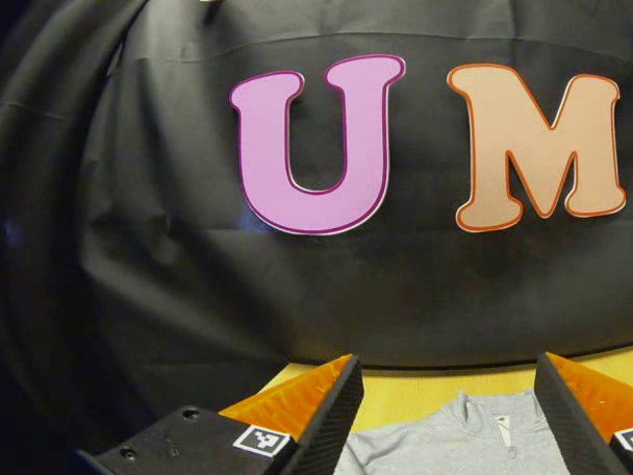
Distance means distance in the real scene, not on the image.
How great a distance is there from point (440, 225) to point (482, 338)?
252mm

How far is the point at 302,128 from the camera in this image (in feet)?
1.78

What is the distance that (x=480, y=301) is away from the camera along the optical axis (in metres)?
0.52

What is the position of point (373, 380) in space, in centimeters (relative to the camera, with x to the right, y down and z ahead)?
(8.4, 30.8, 57.9)

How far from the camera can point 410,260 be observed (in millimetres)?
535

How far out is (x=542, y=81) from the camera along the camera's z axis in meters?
0.42

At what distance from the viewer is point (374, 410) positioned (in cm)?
48.4

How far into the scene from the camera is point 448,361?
56.1 centimetres

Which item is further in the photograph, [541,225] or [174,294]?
[174,294]

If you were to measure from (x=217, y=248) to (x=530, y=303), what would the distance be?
1.906 ft

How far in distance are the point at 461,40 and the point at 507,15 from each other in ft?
0.41

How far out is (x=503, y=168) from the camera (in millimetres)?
461

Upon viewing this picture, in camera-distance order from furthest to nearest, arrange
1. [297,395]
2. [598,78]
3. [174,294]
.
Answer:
1. [174,294]
2. [598,78]
3. [297,395]

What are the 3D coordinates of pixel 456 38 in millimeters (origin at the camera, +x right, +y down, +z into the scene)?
(212, -403, 453)

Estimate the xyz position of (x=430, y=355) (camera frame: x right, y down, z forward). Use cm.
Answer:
(19.5, 25.7, 56.7)

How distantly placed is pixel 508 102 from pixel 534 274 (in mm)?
344

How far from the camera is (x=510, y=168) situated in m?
0.46

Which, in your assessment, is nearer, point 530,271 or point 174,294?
point 530,271

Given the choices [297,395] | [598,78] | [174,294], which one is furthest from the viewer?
[174,294]

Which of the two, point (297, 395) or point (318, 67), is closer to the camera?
point (297, 395)

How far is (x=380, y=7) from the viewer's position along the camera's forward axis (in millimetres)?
487

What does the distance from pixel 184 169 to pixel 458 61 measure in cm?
54.8

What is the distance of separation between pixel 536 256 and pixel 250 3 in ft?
2.73
